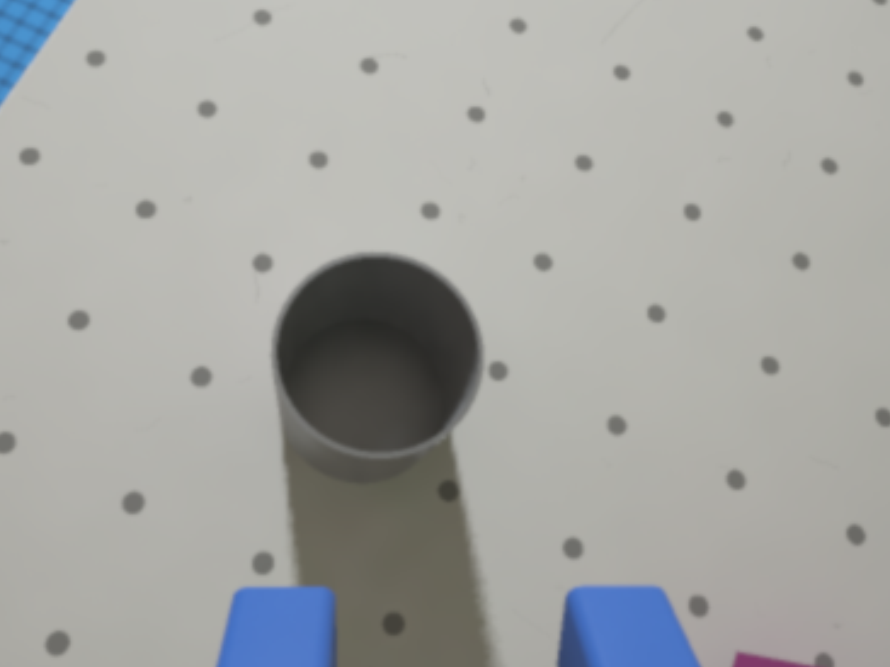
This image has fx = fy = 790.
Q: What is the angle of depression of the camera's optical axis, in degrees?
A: 71
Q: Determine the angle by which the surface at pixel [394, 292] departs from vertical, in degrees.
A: 0
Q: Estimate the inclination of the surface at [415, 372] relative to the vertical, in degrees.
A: 90
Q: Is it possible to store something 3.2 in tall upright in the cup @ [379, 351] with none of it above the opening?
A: No.
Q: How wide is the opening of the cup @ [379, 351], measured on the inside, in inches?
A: 1.7
